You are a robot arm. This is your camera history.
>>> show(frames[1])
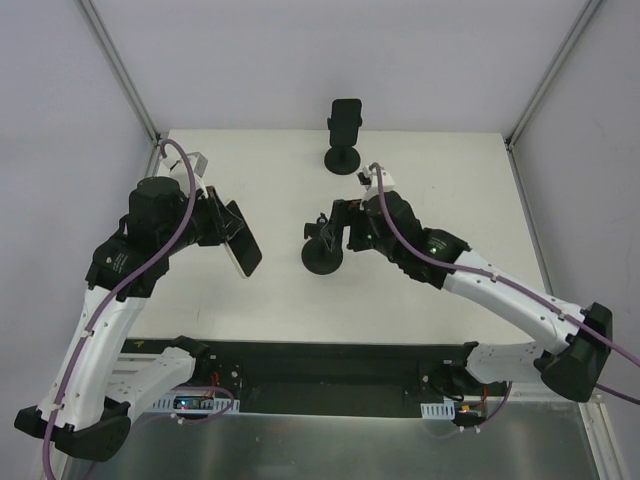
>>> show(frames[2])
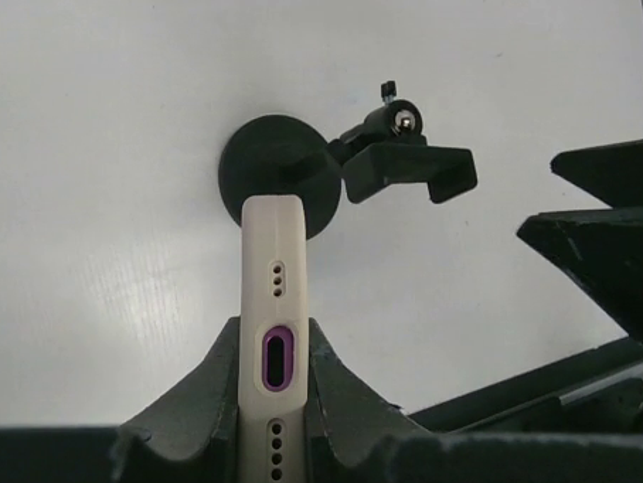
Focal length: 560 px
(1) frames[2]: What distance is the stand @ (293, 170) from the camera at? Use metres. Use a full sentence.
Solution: The range from the camera to the stand @ (293, 170) is 0.476 m.
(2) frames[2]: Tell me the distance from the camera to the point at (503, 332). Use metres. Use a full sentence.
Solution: The camera sees the point at (503, 332) at a depth of 0.599 m.
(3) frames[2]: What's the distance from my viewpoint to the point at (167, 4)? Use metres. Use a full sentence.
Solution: The camera is separated from the point at (167, 4) by 0.454 m.
